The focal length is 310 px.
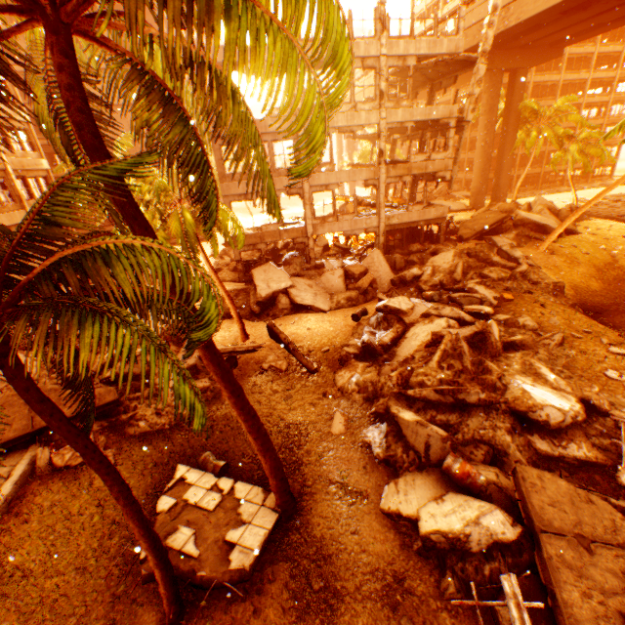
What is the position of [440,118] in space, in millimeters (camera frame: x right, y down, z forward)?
(7943, -11989, 19328)

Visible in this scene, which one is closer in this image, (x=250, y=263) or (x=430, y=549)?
(x=430, y=549)

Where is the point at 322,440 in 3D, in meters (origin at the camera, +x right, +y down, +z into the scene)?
(0.33, 4.14, 10.08)

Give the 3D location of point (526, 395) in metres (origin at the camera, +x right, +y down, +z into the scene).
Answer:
(6.00, 2.31, 8.74)

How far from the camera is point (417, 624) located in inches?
239

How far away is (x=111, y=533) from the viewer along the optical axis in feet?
25.8

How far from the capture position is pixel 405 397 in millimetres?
10070

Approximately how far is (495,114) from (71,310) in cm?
4234

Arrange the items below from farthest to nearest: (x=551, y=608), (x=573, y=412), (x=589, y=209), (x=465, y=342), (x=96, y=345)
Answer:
(x=589, y=209) > (x=465, y=342) > (x=573, y=412) > (x=551, y=608) > (x=96, y=345)

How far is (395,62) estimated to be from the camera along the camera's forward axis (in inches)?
694

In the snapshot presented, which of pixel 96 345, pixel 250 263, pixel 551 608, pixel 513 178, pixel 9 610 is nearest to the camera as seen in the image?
pixel 96 345

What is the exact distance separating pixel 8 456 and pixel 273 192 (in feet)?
39.0

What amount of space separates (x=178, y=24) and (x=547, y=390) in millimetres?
11606

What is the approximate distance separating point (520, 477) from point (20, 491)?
1330 centimetres

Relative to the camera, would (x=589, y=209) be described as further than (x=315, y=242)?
Yes

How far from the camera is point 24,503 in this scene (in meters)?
8.60

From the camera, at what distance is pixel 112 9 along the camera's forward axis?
3217mm

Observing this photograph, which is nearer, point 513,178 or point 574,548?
point 574,548

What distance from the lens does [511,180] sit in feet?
161

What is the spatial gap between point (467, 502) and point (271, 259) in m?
20.6

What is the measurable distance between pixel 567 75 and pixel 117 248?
6558 cm

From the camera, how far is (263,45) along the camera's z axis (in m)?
3.37

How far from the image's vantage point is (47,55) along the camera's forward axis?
443cm
